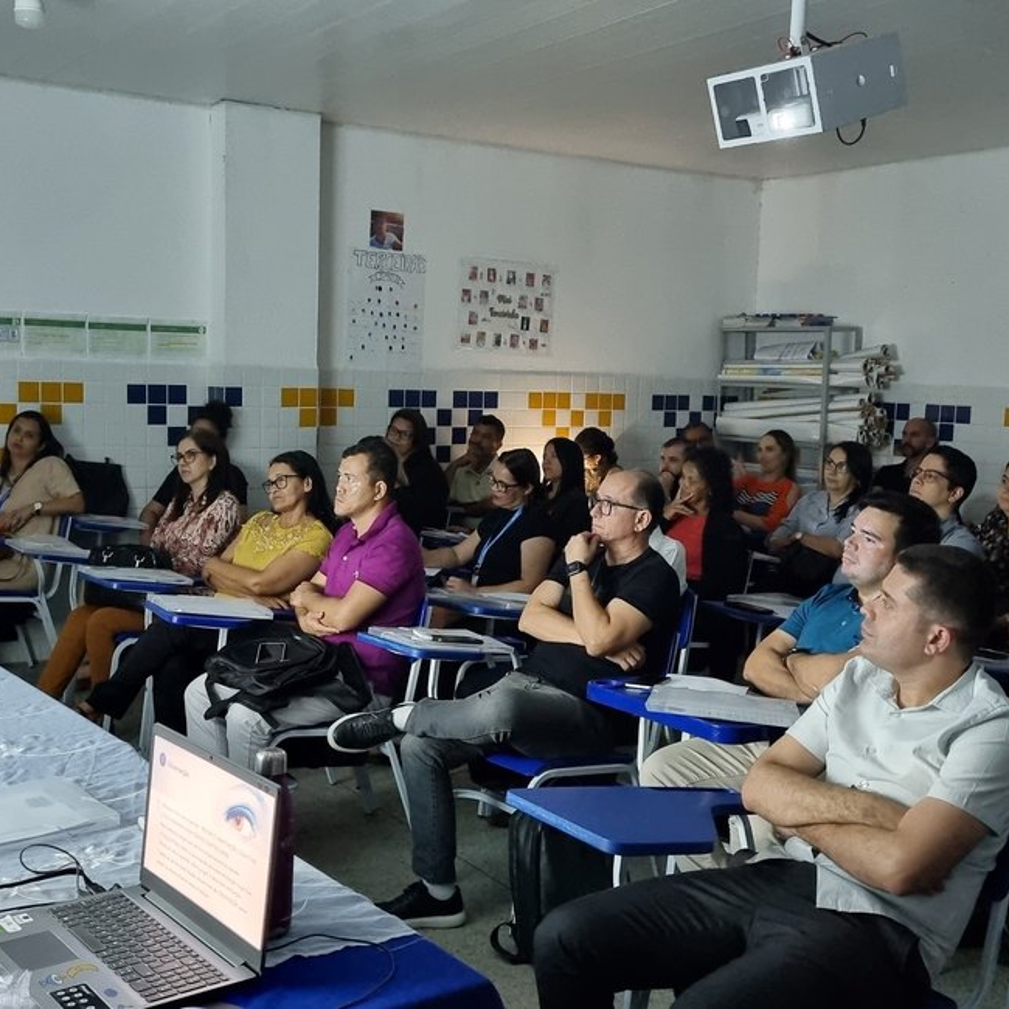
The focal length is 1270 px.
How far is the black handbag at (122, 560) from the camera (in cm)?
490.6
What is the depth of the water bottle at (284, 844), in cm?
153.0
